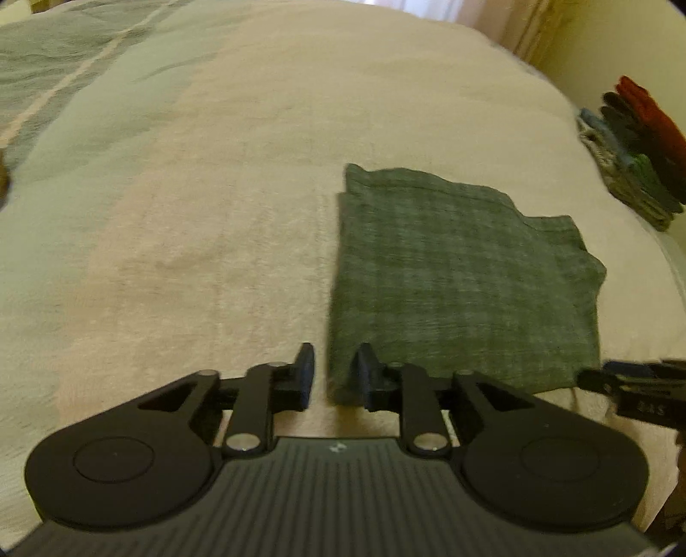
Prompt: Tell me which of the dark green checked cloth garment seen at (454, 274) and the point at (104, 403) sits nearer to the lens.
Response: That would be the point at (104, 403).

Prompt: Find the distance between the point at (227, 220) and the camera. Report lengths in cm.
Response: 23.4 centimetres.

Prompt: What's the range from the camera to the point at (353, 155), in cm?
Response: 30.5 centimetres or so.

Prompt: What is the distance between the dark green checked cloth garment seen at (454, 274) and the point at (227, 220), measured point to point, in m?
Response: The distance is about 0.171 metres.

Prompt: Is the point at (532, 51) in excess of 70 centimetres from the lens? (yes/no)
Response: Yes

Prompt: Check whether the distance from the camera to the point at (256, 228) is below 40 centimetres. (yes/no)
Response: Yes

